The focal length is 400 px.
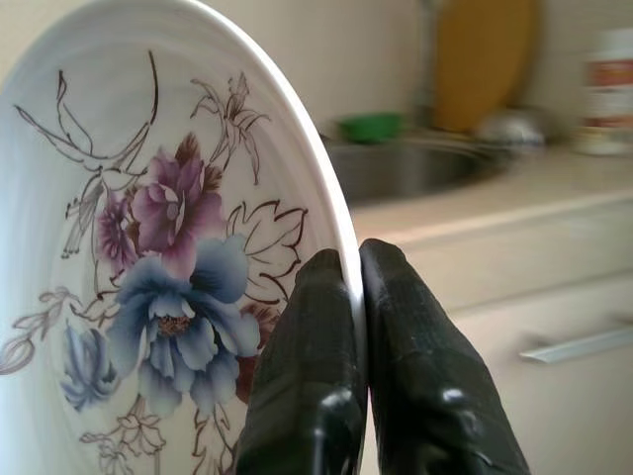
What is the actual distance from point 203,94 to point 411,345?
0.321ft

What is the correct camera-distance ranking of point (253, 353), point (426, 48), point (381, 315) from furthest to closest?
point (426, 48), point (253, 353), point (381, 315)

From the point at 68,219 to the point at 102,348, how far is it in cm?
5.3

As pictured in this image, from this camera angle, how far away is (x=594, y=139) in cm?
44.4

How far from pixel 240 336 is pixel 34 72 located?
0.378 feet

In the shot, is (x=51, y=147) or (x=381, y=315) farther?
(x=51, y=147)

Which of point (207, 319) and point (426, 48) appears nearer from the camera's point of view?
point (207, 319)

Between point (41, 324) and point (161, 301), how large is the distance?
0.225 feet

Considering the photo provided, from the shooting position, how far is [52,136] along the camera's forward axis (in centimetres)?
15.0

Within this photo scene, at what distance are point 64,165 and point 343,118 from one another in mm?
757

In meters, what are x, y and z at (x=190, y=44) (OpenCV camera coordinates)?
(-0.036, -0.053, 0.113)

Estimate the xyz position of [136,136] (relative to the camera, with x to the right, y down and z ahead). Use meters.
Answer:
(-0.064, -0.034, 0.141)

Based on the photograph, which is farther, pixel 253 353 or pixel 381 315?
pixel 253 353

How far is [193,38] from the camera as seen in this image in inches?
4.34

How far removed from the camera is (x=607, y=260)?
322mm

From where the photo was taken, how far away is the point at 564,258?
0.314 metres

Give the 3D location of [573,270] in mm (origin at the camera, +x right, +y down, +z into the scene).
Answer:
(205, 30, 320)

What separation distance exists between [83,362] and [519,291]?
0.986 ft

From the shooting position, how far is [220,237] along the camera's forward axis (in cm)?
12.2

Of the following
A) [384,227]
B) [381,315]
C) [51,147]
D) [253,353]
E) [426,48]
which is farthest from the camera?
[426,48]

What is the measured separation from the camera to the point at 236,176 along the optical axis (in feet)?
0.391

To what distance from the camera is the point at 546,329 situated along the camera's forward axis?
335 millimetres

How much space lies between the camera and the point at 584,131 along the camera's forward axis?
0.461m
